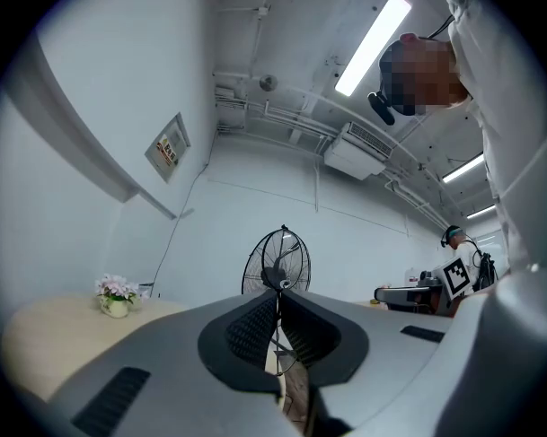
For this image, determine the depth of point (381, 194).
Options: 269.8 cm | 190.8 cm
269.8 cm
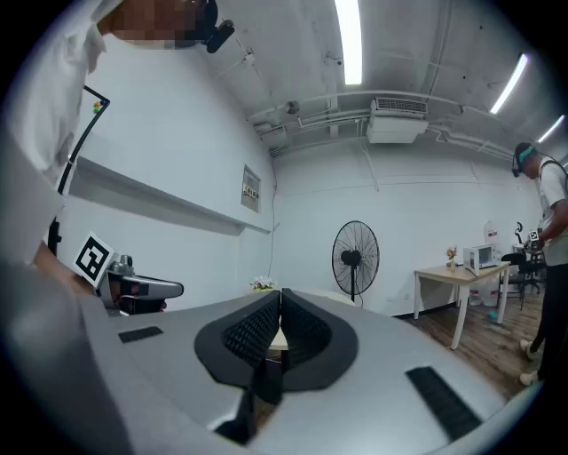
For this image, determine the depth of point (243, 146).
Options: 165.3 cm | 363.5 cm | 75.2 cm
165.3 cm
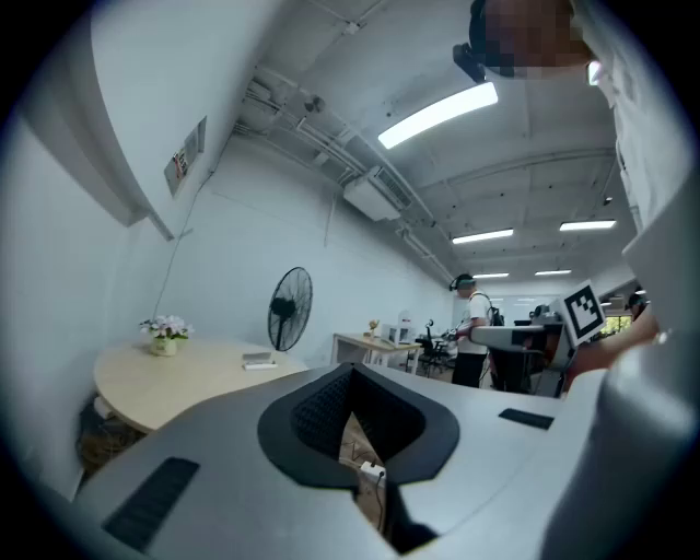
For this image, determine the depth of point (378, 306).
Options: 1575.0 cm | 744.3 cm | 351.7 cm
351.7 cm
